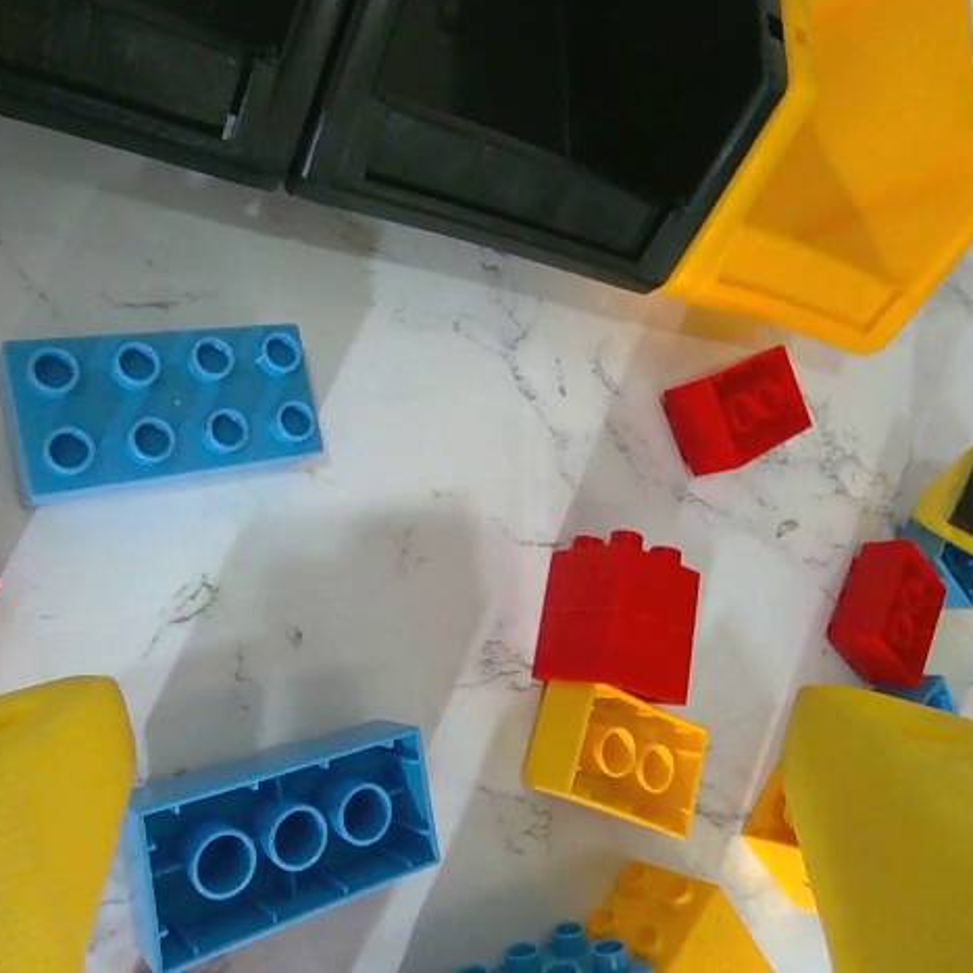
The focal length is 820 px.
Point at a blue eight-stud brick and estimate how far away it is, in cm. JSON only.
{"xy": [163, 409], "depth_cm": 17.1}
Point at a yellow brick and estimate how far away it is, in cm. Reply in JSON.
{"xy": [619, 755], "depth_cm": 22.5}
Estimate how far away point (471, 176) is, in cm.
20.5
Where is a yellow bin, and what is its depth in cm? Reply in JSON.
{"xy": [869, 161], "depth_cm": 31.4}
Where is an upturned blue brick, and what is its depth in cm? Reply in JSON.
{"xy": [282, 836], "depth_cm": 17.4}
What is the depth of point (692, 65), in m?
0.234
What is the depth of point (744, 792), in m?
0.278
